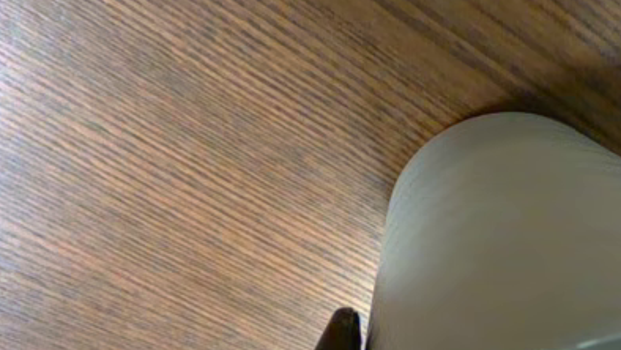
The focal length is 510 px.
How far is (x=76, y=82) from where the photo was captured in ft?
0.431

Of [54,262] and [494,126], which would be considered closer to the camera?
[494,126]

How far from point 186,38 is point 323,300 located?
0.084 m

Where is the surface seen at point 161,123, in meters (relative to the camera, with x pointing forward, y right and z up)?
(0.134, -0.037, 0.013)

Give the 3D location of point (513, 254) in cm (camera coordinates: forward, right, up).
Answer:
(7.0, 2.9, -1.1)

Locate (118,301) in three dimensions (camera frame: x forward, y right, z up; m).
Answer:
(0.164, -0.057, -0.038)

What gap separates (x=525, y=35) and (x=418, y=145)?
3.7cm

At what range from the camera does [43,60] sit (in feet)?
0.425

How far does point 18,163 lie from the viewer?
0.144 m

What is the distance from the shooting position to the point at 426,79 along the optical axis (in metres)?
0.122

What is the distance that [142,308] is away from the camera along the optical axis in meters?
0.164

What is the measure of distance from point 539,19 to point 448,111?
3.0 cm

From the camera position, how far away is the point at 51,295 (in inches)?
6.47

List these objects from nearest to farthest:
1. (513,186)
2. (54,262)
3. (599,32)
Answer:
(513,186) < (599,32) < (54,262)

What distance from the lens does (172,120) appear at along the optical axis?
134mm

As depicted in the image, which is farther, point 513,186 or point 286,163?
point 286,163

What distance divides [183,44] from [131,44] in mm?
12

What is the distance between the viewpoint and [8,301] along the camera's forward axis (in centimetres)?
16.7

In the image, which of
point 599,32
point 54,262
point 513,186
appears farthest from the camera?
point 54,262

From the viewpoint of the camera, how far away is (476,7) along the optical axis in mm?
112

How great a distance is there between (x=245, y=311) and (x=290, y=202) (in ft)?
0.137

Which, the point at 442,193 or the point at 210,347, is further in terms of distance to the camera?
the point at 210,347
